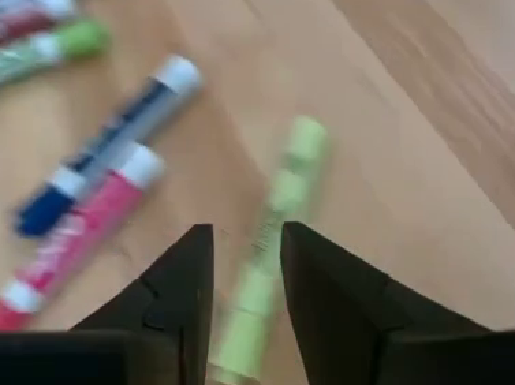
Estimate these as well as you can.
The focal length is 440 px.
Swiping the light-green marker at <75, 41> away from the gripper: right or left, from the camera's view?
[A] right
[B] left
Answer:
B
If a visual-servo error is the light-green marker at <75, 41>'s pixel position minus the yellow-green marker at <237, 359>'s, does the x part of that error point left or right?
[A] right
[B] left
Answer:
B
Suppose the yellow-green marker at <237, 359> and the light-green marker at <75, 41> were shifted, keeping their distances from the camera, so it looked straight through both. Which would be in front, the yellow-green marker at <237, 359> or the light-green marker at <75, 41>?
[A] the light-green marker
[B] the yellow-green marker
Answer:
B
